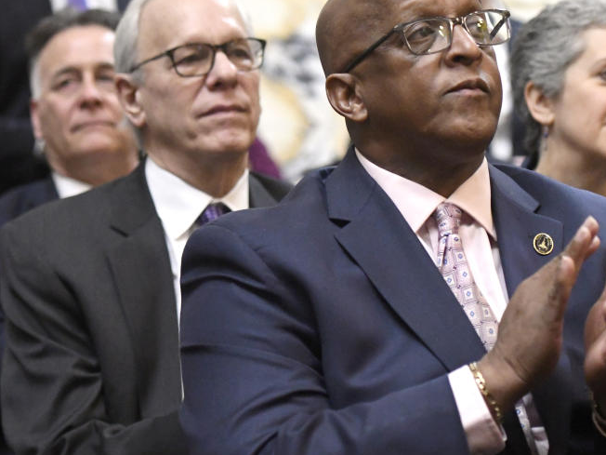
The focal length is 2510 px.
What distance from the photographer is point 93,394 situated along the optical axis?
16.0 feet

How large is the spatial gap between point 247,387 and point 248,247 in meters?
0.30

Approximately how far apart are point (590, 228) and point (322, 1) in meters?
7.12

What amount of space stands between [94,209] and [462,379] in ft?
6.63

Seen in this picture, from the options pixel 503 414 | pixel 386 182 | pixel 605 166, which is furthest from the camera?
pixel 605 166

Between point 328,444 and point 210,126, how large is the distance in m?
2.21

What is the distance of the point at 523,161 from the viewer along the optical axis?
6627 mm

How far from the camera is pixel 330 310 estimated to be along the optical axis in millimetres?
3806

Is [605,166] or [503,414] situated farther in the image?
[605,166]

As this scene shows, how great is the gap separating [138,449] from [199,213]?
1060 mm

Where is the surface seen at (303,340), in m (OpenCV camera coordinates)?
(0.00, 0.17, 3.87)

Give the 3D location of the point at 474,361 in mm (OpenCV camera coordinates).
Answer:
(255, 199, 3741)

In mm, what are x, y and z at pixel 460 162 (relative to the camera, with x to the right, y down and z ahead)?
(255, -105, 4074)

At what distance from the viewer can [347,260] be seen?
3953 millimetres

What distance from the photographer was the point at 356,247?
13.0ft

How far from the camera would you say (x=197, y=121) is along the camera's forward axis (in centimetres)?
567

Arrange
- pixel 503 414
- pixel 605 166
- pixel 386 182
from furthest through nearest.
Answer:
pixel 605 166 > pixel 386 182 > pixel 503 414

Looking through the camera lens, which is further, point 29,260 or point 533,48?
point 533,48

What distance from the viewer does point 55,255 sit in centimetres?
517

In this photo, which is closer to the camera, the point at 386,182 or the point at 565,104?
the point at 386,182

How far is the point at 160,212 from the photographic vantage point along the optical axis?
18.2 ft

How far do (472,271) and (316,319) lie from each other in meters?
0.31

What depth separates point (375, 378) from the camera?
3751mm
